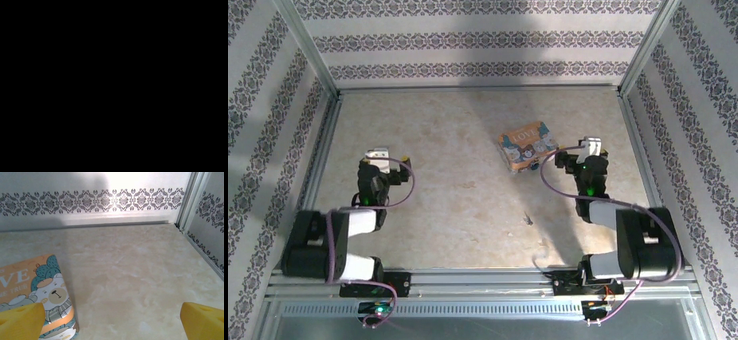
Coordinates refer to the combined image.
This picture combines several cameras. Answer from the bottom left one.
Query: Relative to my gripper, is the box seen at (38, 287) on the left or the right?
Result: Left
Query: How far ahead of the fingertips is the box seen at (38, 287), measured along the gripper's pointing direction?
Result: 8.2 cm
